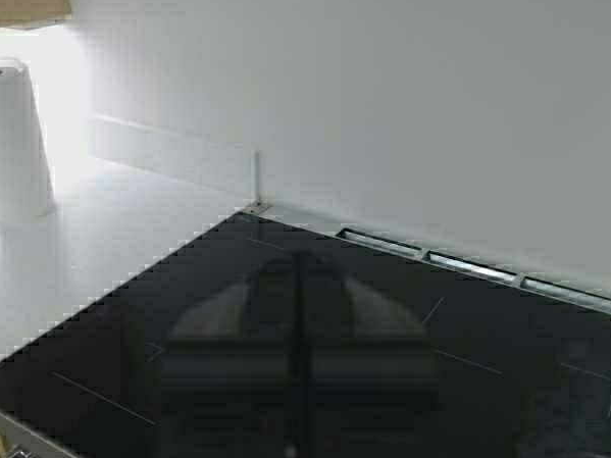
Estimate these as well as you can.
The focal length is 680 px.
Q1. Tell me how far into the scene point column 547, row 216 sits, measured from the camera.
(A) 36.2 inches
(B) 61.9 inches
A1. A

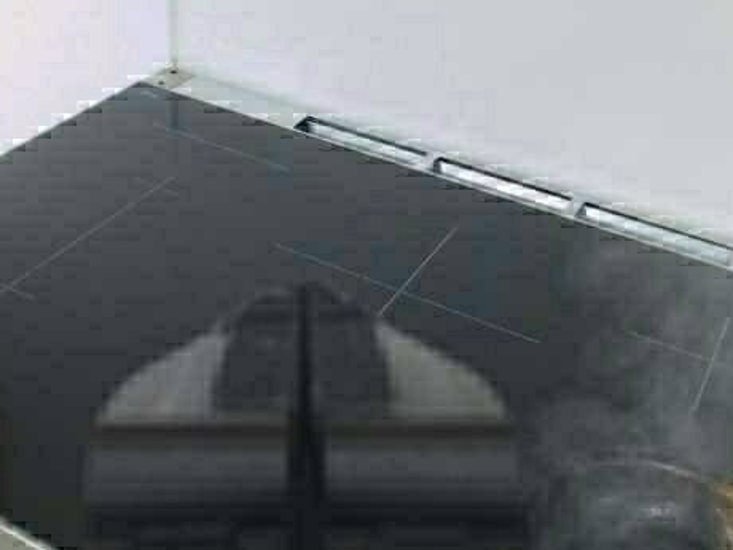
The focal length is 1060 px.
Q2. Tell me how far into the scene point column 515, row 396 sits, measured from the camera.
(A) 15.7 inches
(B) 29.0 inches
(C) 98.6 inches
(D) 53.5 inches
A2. B

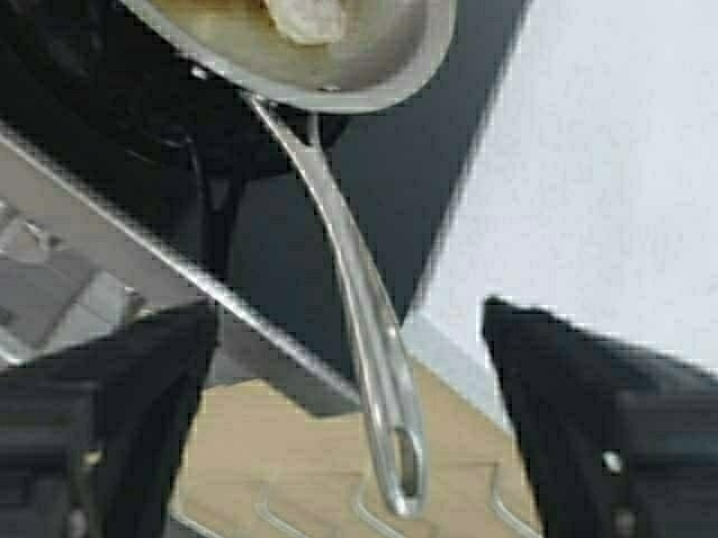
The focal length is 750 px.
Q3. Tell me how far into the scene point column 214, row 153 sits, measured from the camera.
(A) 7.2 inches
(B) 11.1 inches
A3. B

